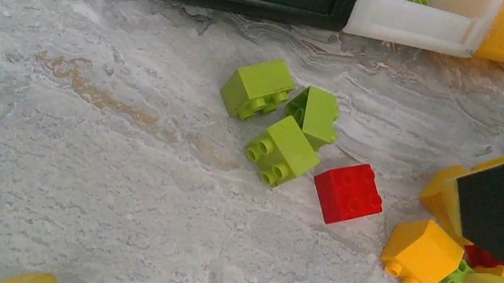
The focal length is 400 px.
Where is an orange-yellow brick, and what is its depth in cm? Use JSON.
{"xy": [421, 255], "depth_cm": 24.2}
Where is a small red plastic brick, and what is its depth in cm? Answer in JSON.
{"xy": [348, 196], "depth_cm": 23.9}
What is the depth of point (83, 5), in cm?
23.0
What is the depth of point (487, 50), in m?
0.311
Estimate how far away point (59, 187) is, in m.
0.198
